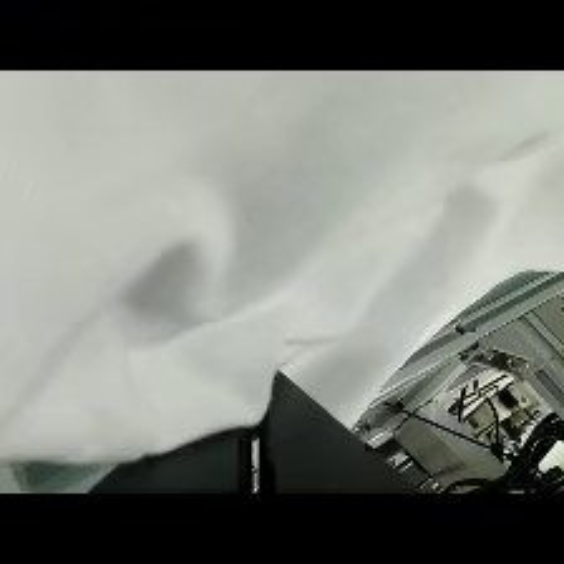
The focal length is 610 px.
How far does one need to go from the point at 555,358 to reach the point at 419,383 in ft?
0.301

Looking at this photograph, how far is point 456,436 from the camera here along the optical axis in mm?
410

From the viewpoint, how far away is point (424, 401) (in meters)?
0.411

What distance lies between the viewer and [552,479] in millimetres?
354

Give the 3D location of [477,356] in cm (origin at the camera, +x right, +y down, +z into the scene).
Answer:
(11.6, 3.5, 32.6)

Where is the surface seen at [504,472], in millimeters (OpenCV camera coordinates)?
(151, 113, 377)

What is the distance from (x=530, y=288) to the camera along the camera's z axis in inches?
13.69

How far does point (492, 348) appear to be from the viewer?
1.037ft

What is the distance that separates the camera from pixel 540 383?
0.325 m

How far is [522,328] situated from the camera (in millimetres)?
327

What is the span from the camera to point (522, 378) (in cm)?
32.8

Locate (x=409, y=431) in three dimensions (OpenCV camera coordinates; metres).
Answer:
(0.106, 0.101, 0.437)

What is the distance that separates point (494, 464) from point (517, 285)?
0.128 metres

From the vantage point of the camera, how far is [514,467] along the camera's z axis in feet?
1.173
